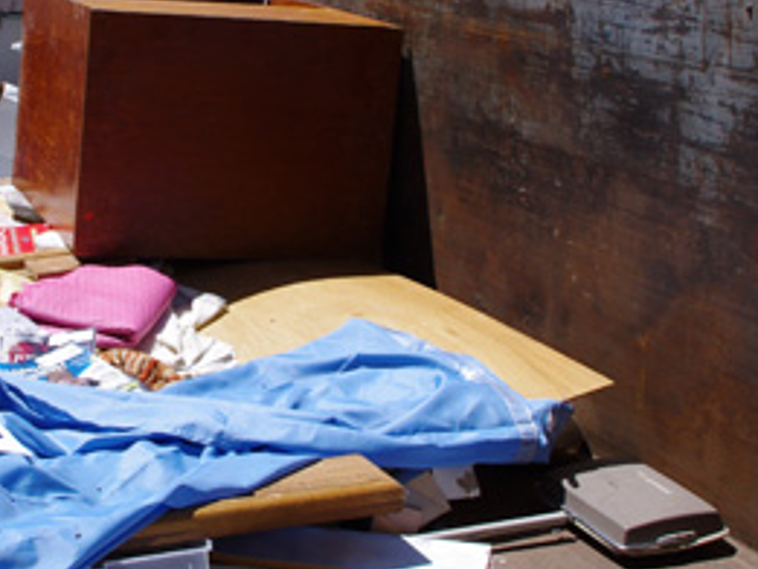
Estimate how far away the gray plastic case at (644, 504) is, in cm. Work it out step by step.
Edges: (567, 517), (715, 507)
True size ~ 29.6 cm
Size in the image = sqrt((715 - 567)**2 + (517 - 507)**2) = 148 px
Focal length ~ 1510 px
Depth = focal length * true size / size in the image = 1510 * 29.6 / 148 = 302.0 cm
